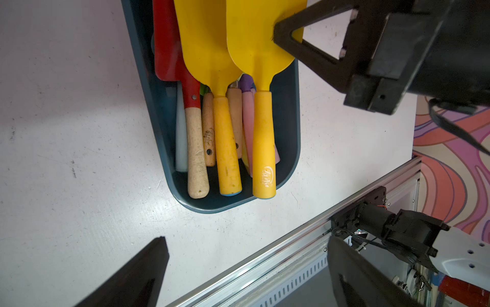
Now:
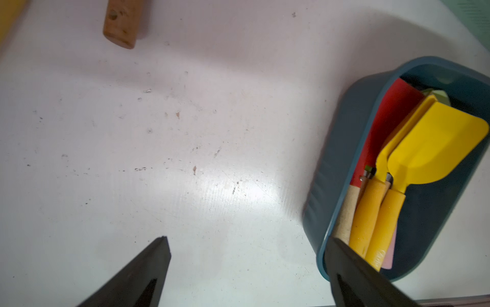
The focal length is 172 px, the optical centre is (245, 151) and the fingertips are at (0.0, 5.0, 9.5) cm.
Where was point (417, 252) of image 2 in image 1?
[289, 147]
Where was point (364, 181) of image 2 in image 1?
[199, 99]
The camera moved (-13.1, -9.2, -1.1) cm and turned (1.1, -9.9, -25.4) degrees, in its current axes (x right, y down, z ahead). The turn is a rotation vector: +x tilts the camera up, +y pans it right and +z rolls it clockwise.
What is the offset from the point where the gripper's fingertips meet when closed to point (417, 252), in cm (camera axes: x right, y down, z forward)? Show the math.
Match in image 1: (289, 147)
Lens distortion: small
Without the rotation = (289, 147) rotated by (-1.1, 9.9, 25.4) degrees = (318, 177)
Shift in x = 318 - 417 = -99 px
Pixels from centre = 318 - 245 = 73 px
Depth = (focal length * move right - pixels from centre * move ahead) / shift = (172 * (-13.1) - 73 * (-1.1)) / (-99) = (-2253.2 - (-80.3)) / (-99) = -2172.9 / (-99) = 21.9 cm
Right of the camera: about 22.1 cm
Down from the camera: about 12.2 cm
From the fingertips = (right, down, depth) - fingertips = (22.1, 12.2, 21.9) - (0.0, 5.0, 9.5) = (22.1, 7.2, 12.4) cm
Would the fingertips close on that exact spot? no
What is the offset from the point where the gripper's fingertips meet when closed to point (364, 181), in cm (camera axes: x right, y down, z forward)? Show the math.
Match in image 1: (199, 99)
Lens distortion: small
Without the rotation = (199, 99) rotated by (-1.1, 9.9, 25.4) degrees = (254, 95)
Shift in x = 254 - 364 = -110 px
Pixels from centre = 254 - 245 = 9 px
Depth = (focal length * move right - pixels from centre * move ahead) / shift = (172 * (-13.1) - 9 * (-1.1)) / (-110) = (-2253.2 - (-9.9)) / (-110) = -2243.3 / (-110) = 20.4 cm
Right of the camera: about 14.2 cm
Down from the camera: about 3.4 cm
From the fingertips = (right, down, depth) - fingertips = (14.2, 3.4, 20.4) - (0.0, 5.0, 9.5) = (14.2, -1.6, 10.9) cm
Would the fingertips close on that exact spot? no
